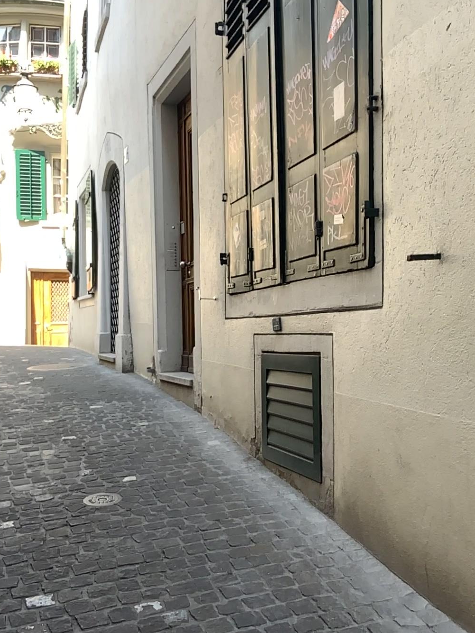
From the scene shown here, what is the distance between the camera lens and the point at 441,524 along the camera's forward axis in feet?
8.67

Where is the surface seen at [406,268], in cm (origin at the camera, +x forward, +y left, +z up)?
(284, -63, 18)

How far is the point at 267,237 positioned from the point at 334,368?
1087 millimetres

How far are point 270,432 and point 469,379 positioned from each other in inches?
77.3

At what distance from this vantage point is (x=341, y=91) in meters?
3.36

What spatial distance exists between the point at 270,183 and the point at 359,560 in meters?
2.10

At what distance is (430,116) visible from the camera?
8.63ft

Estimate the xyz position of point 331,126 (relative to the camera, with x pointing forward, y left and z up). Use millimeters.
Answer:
(3472, -428, 866)

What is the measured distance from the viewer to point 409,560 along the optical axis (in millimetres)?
2860

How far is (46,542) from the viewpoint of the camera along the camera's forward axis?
3.34 metres

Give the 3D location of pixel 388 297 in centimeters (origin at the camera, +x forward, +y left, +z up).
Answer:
(298, -59, 7)

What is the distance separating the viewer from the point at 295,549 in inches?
126

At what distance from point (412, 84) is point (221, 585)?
200cm

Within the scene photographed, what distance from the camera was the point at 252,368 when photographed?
4602mm

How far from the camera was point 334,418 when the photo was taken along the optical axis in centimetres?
350

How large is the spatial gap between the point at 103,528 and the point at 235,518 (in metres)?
0.61

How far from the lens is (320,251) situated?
3610 millimetres
